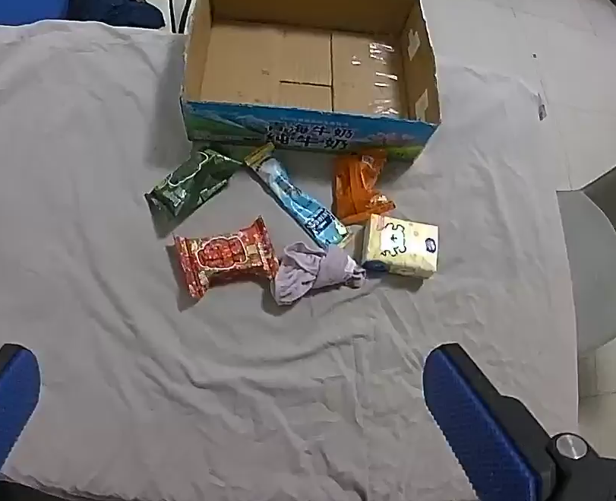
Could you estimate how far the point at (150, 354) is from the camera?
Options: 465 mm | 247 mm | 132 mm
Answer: 465 mm
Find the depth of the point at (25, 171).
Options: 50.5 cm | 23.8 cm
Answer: 50.5 cm
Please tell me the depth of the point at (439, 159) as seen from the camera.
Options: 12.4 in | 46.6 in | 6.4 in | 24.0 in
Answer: 24.0 in
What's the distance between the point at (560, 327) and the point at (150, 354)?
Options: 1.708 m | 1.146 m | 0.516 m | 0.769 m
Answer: 0.516 m
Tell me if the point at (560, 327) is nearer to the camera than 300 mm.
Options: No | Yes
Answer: No
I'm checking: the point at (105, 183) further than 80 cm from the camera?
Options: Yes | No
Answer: No
